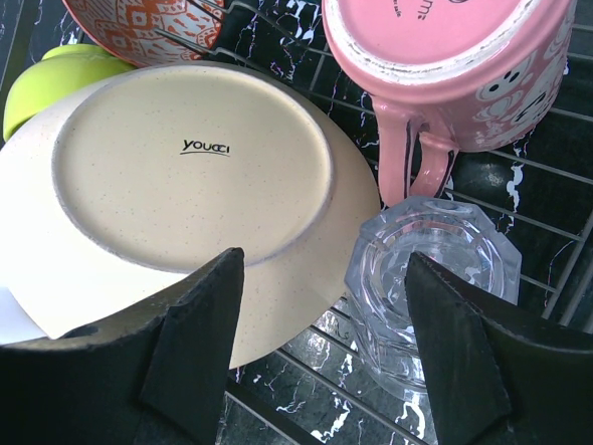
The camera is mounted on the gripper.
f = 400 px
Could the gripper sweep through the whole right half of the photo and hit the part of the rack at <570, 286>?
yes
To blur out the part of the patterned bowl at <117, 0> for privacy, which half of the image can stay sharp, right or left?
right
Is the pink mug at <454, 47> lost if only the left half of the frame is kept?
yes
